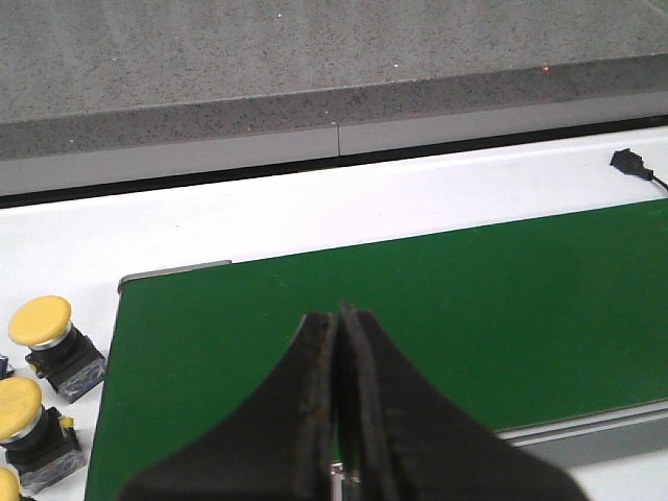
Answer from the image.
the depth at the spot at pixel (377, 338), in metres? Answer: 0.096
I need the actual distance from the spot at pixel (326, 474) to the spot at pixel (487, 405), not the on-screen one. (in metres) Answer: 0.235
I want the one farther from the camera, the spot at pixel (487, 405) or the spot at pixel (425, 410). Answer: spot at pixel (487, 405)
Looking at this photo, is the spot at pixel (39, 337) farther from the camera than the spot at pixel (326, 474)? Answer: yes
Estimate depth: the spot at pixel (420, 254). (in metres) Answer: 0.367
